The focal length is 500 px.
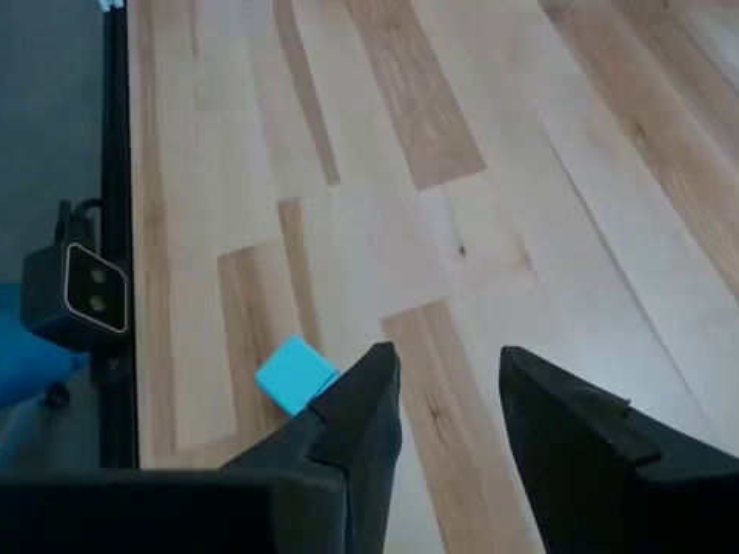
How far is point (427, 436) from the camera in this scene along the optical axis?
24.3 centimetres

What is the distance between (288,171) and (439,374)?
0.175 meters

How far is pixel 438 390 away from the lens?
25.3cm

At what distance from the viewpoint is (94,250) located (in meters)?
0.311

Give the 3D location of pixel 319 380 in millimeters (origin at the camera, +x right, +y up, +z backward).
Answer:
(-23, -49, -236)

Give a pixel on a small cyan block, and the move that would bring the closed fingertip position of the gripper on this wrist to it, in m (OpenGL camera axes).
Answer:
[294, 374], offset (-0.054, -0.027, -0.131)

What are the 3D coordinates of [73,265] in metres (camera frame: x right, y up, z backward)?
(-0.156, 0.006, -0.275)

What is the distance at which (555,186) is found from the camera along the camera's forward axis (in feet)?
0.959

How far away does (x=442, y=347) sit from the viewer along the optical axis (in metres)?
0.263

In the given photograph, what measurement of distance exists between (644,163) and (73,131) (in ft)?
1.374

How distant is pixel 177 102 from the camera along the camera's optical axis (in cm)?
40.0

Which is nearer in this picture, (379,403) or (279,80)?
(379,403)

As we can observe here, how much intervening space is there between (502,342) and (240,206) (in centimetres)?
19.2

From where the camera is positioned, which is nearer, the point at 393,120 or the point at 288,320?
the point at 288,320

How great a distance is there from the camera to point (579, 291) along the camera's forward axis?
260 millimetres

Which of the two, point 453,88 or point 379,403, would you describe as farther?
point 453,88

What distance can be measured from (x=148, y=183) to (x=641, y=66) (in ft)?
1.147

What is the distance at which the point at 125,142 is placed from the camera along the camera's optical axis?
1.286 feet
